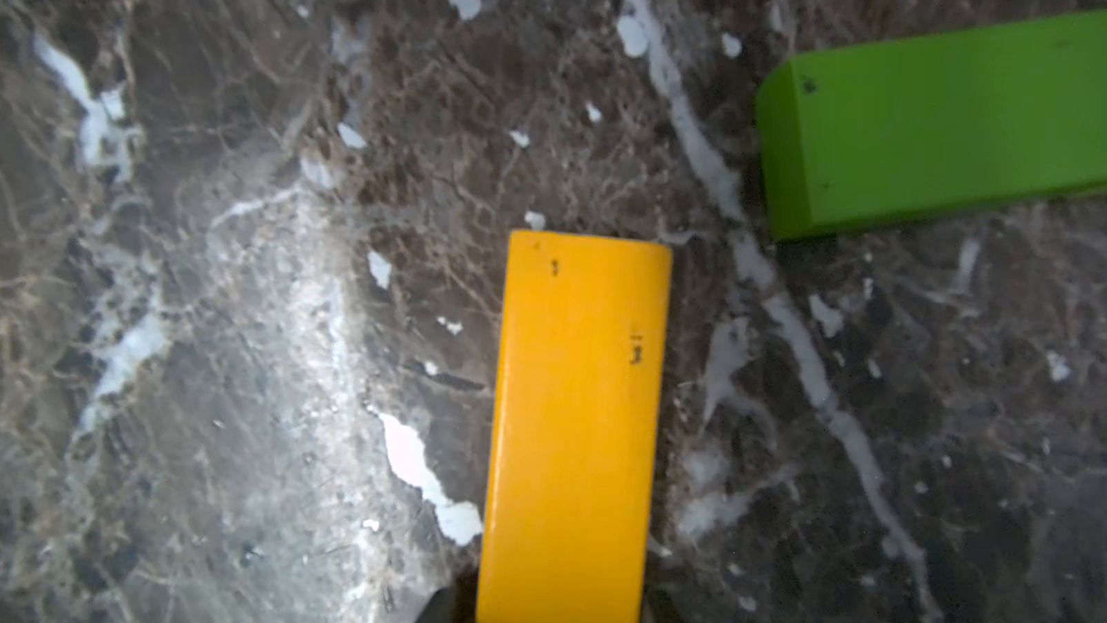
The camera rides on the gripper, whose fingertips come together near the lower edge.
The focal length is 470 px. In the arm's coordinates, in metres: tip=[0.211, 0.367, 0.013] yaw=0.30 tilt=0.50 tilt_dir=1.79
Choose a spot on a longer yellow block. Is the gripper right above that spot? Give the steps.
Longer yellow block: at (586, 286)
Where the gripper would land: (543, 611)
Error right in the image ~ 0.006 m
Error up in the image ~ 0.060 m
Image right, in the arm's axes = (cos(yaw), sin(yaw)) = (cos(0.30), sin(0.30)) = (0.955, 0.296)
Image up, in the arm's axes = (-sin(yaw), cos(yaw)) = (-0.296, 0.955)
Move = error right * image right + error up * image up = 0.006 * (0.955, 0.296) + 0.060 * (-0.296, 0.955) = (-0.012, 0.059) m
New position = tip + move = (0.211, 0.367) + (-0.012, 0.059) = (0.199, 0.426) m
Length of the move = sqrt((-0.012)**2 + 0.059**2) = 0.060 m
Lined up (within 0.02 m)? 0.060 >= 0.02, so no
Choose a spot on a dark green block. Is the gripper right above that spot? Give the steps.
Dark green block: at (983, 116)
Where the gripper would land: (543, 611)
Error right in the image ~ 0.079 m
Error up in the image ~ 0.090 m
Image right, in the arm's axes = (cos(yaw), sin(yaw)) = (cos(0.30), sin(0.30)) = (0.955, 0.296)
Image up, in the arm's axes = (-sin(yaw), cos(yaw)) = (-0.296, 0.955)
Move = error right * image right + error up * image up = 0.079 * (0.955, 0.296) + 0.090 * (-0.296, 0.955) = (0.049, 0.109) m
New position = tip + move = (0.211, 0.367) + (0.049, 0.109) = (0.260, 0.476) m
Length of the move = sqrt(0.049**2 + 0.109**2) = 0.120 m
Lined up (within 0.02 m)? 0.120 >= 0.02, so no
